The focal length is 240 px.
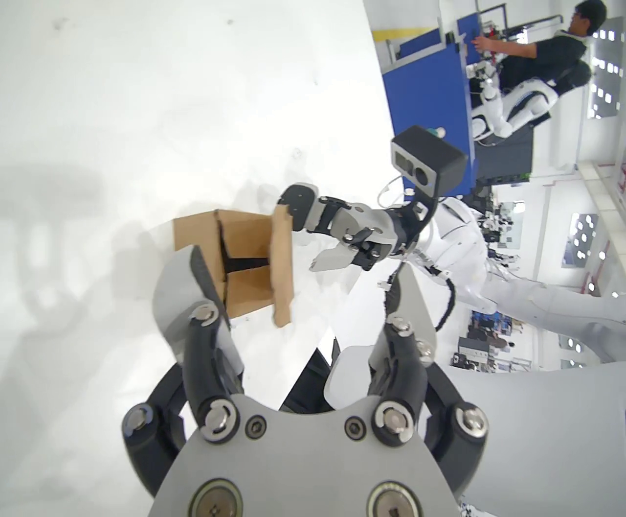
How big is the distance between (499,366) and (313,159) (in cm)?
791.3

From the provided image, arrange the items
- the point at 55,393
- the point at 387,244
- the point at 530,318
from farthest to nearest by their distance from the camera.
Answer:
the point at 530,318, the point at 387,244, the point at 55,393

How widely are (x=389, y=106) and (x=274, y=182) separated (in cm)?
103.0

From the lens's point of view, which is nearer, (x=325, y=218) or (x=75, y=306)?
(x=75, y=306)

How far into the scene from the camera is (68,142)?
159 millimetres

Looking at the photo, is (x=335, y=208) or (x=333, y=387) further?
(x=333, y=387)

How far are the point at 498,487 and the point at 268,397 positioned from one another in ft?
1.125

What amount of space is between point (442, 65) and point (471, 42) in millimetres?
1885

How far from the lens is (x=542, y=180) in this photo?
4.764 meters

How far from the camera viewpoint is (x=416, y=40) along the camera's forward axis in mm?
2211

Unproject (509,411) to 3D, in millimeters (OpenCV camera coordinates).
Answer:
(306, 218, 323)

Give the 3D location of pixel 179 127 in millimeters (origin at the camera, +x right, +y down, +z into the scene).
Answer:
(-121, -133, 220)

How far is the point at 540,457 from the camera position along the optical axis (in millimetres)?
268

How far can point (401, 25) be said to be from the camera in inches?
94.03

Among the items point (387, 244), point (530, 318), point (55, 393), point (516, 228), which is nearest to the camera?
point (55, 393)

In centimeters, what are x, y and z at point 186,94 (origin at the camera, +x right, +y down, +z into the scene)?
(-11.7, -16.7, 22.1)

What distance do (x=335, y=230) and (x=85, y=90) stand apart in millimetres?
257

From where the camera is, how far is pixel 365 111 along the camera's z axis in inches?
19.65

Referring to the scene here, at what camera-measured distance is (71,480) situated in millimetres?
162

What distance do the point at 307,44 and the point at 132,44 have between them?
0.274m

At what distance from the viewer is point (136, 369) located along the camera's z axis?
0.659 feet

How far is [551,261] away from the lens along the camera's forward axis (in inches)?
199.19

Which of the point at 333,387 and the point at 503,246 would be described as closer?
the point at 333,387
